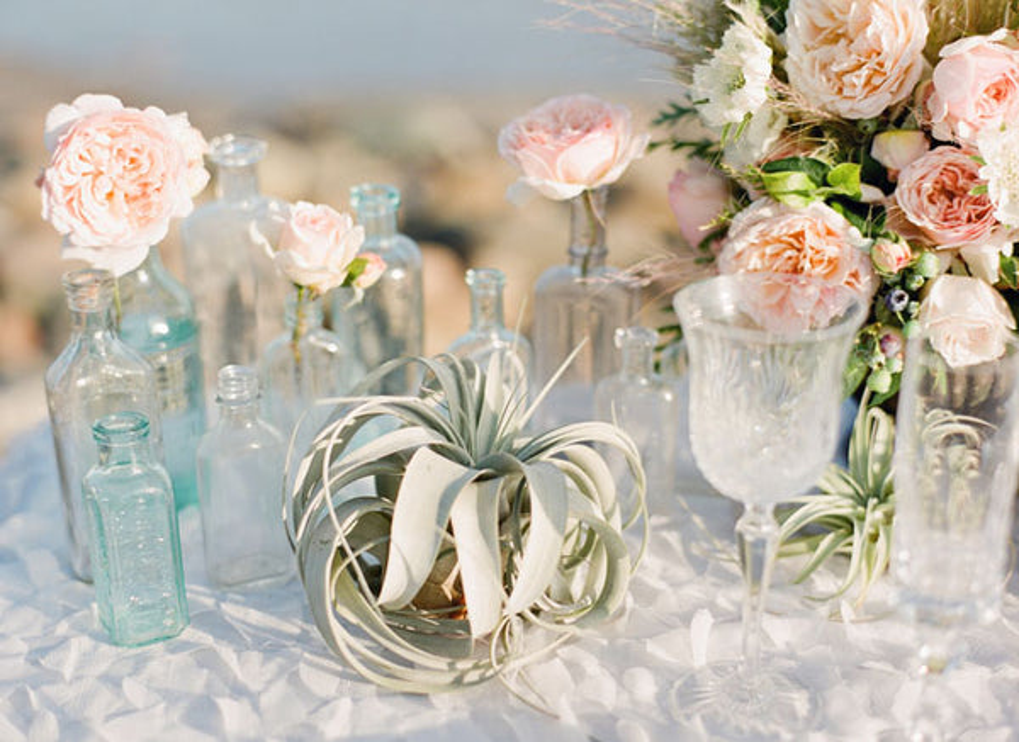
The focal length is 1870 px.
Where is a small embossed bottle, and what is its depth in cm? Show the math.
Pixel: (133, 535)
Opposite edges: (118, 413), (146, 642)
Apparent span = √((146 − 118)² + (642 − 413)²) = 231 px
True span ≈ 9.7 cm
Depth = focal length × true span ÷ apparent span = 1870 × 9.7 ÷ 231 = 78.5 cm
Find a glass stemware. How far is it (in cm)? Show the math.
Pixel: (760, 454)
Opposite edges: (743, 736), (773, 277)
Apparent span = √((773 − 743)² + (736 − 277)²) = 460 px
True span ≈ 17.3 cm
Depth = focal length × true span ÷ apparent span = 1870 × 17.3 ÷ 460 = 70.3 cm
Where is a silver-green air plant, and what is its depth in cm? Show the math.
Pixel: (459, 528)
Opposite edges: (296, 552), (642, 505)
Apparent span = √((642 − 296)² + (552 − 505)²) = 349 px
True span ≈ 14.4 cm
Depth = focal length × true span ÷ apparent span = 1870 × 14.4 ÷ 349 = 77.2 cm
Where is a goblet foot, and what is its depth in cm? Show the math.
Pixel: (743, 702)
Opposite edges: (669, 695), (816, 708)
Apparent span = √((816 − 669)² + (708 − 695)²) = 148 px
True span ≈ 5.9 cm
Depth = focal length × true span ÷ apparent span = 1870 × 5.9 ÷ 148 = 74.5 cm
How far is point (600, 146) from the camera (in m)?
0.88
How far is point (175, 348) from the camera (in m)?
0.89
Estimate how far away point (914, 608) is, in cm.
68.6
